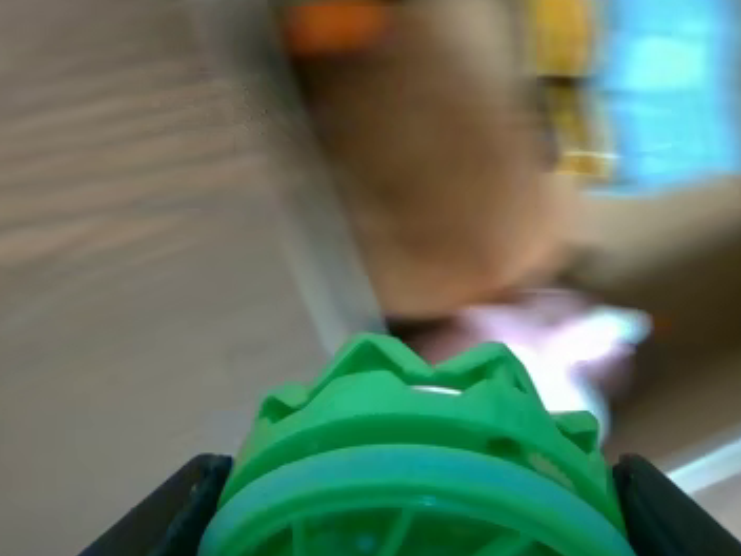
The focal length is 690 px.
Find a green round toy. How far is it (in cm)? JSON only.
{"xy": [417, 512], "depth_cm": 6.5}
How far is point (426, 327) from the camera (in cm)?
29.1
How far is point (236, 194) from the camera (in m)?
0.294
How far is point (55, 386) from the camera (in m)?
0.285
